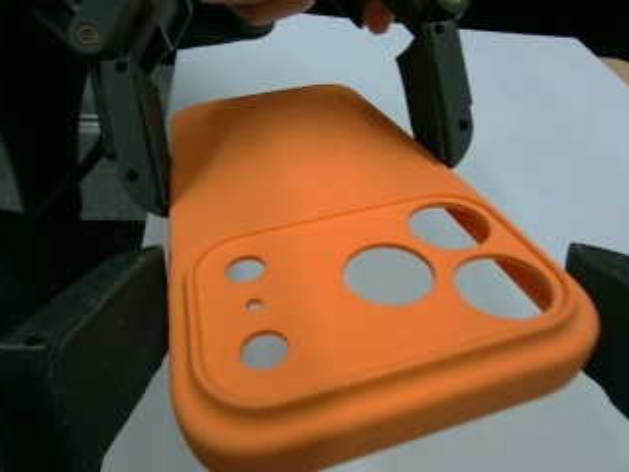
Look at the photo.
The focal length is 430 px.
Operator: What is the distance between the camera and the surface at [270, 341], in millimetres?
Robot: The camera is 221 millimetres from the surface at [270, 341].
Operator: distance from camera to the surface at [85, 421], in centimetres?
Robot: It's roughly 7.0 centimetres from the lens.
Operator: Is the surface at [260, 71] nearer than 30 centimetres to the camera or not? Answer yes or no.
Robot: no
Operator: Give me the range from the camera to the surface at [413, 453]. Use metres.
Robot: Close to 0.192 metres.
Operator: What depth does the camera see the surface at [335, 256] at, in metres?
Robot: About 0.076 metres from the camera.
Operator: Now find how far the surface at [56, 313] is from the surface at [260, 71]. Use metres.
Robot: About 0.364 metres, straight-line.
